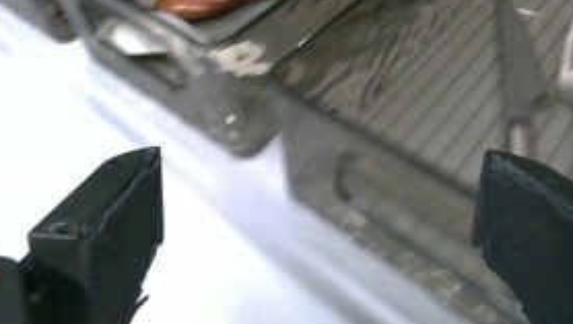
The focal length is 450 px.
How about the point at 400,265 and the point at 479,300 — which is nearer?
the point at 479,300

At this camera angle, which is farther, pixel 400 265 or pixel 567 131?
pixel 567 131

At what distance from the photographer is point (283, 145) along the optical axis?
0.607 ft

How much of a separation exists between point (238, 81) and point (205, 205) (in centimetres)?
6.5

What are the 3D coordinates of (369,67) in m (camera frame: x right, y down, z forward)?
(0.042, -0.048, 0.224)

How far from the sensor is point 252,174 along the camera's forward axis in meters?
0.229

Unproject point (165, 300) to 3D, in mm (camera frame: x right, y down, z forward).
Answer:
(-52, 59, 194)

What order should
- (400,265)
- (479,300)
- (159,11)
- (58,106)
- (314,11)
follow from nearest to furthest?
(479,300), (400,265), (314,11), (58,106), (159,11)

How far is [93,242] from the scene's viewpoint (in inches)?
2.52

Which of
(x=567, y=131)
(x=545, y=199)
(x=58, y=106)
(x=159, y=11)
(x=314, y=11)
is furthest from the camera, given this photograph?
(x=159, y=11)

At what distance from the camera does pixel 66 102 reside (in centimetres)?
27.3

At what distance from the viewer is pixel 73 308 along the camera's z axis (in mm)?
65

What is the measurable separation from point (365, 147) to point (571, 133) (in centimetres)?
14.5

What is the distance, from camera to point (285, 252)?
0.665 feet

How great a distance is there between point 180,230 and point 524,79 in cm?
20.2

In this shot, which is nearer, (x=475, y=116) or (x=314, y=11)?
(x=314, y=11)

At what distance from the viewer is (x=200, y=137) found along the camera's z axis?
0.805 ft

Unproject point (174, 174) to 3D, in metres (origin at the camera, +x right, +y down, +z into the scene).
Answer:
(-0.059, 0.006, 0.233)

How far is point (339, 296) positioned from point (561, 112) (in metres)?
0.153

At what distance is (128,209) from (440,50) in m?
0.238

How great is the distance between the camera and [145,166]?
8.5 centimetres

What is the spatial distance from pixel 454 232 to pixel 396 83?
0.426ft

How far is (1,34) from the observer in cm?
32.5
